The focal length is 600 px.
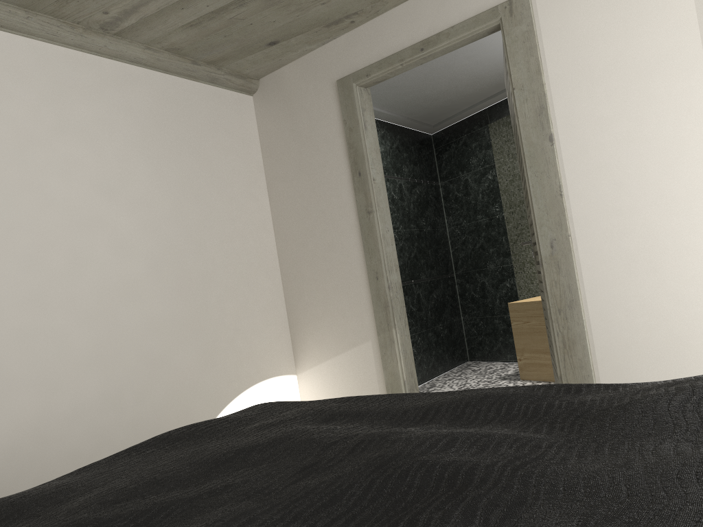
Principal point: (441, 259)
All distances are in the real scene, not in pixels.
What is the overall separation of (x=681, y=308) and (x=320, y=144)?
2.63 meters

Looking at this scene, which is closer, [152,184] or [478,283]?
[152,184]

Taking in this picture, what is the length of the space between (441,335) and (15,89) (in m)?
4.60

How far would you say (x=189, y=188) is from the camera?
13.0 ft

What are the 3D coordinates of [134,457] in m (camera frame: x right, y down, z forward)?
(-0.76, 0.49, 1.48)

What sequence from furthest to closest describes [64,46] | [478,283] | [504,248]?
[478,283] > [504,248] > [64,46]

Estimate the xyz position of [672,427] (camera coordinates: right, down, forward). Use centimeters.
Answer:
(39, 29, 103)

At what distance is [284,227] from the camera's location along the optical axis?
4532 millimetres

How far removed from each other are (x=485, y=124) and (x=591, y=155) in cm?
360

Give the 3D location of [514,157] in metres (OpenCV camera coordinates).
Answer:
(0.76, -1.06, 6.26)

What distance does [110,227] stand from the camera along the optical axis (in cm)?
342

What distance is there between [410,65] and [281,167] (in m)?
1.36

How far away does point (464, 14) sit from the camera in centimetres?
344

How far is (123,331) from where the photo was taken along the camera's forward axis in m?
3.39

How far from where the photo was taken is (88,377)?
3.18 metres

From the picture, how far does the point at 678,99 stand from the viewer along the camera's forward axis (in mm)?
2886

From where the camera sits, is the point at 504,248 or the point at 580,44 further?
the point at 504,248

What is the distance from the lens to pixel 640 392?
50.2 inches

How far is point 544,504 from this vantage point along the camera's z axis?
0.77 metres

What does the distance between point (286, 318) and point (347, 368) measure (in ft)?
2.28

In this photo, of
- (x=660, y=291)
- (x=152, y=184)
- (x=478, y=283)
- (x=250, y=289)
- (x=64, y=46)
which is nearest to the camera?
(x=660, y=291)

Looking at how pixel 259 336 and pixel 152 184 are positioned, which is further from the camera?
pixel 259 336

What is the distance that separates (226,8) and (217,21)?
0.56 ft
